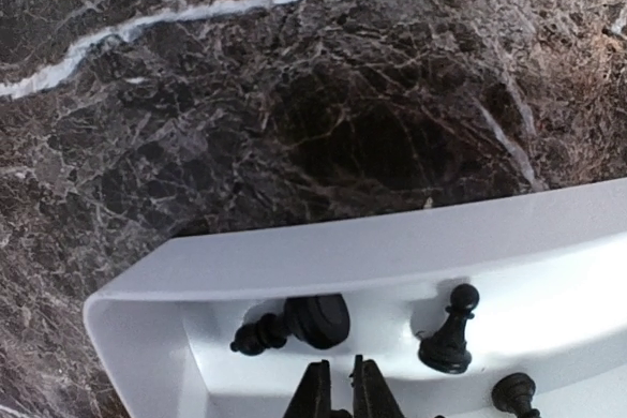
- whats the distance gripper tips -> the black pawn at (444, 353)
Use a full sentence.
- Measured at the fingertips, my distance to the black pawn at (444, 353) is 29 millimetres.
